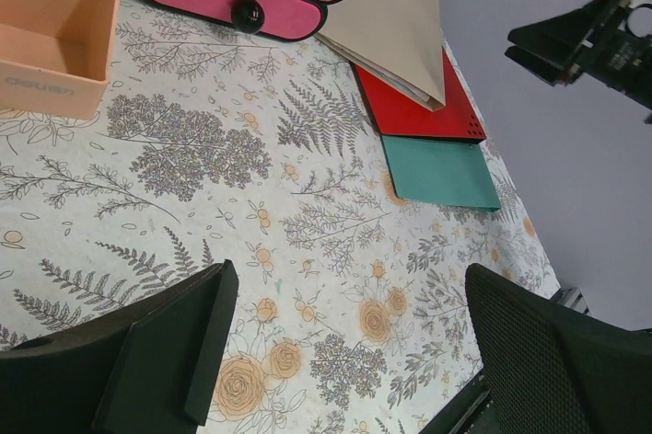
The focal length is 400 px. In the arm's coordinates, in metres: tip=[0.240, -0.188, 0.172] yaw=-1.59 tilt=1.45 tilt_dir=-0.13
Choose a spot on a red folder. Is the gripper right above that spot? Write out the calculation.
Red folder: pixel (404, 119)
Going straight down, the gripper lands at: (183, 342)
Gap right in the picture ~ 0.218 m
Gap up in the picture ~ 0.321 m
Picture right, in the arm's axes = (cos(yaw), sin(yaw)) = (cos(-1.59), sin(-1.59)) = (-0.019, -1.000)
Picture up, in the arm's axes = (-sin(yaw), cos(yaw)) = (1.000, -0.019)
Move = gap right * picture right + gap up * picture up = 0.218 * (-0.019, -1.000) + 0.321 * (1.000, -0.019) = (0.317, -0.224) m
New position = tip + move = (0.240, -0.188) + (0.317, -0.224) = (0.557, -0.412) m
Length of the move = sqrt(0.317**2 + (-0.224)**2) = 0.388 m
Lined up (within 0.02 m)? 0.388 >= 0.02, so no
